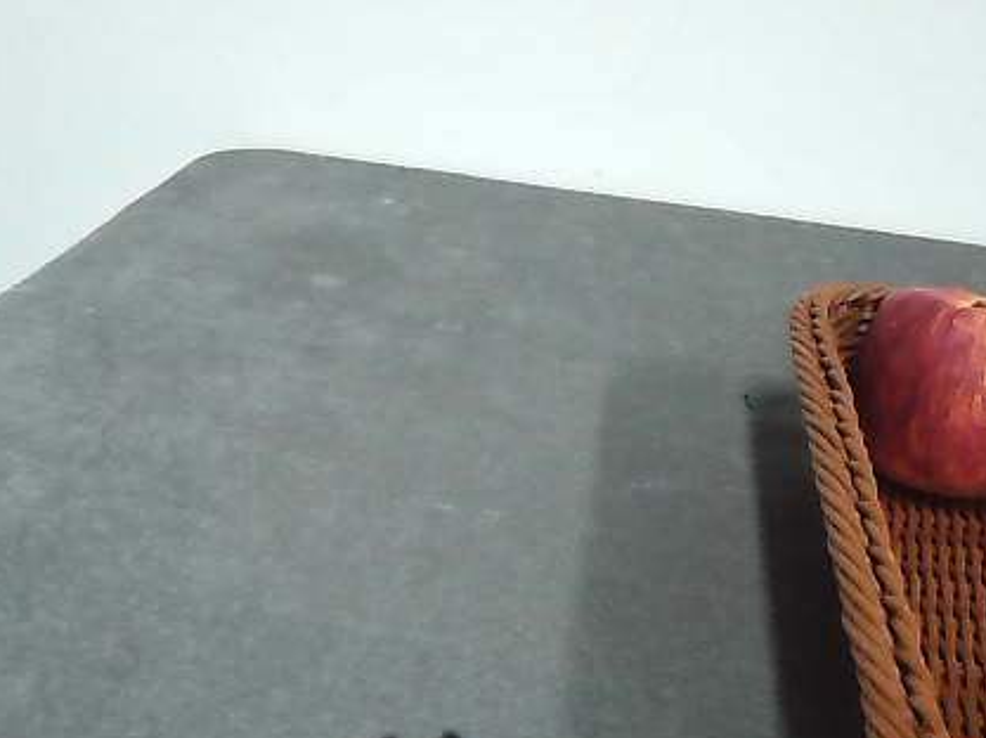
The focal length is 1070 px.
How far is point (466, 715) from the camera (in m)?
0.29
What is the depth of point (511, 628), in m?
0.33
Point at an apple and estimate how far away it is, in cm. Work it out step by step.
Position in the image: (963, 372)
Opposite edges: (936, 493), (983, 297)
Span in pixels = √((983 - 936)² + (493 - 297)²) = 202 px
Real span ≈ 6.7 cm
Distance from the camera = focal length · real span / span in pixels = 1070 · 6.7 / 202 = 35.5 cm
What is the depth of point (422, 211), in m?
0.66
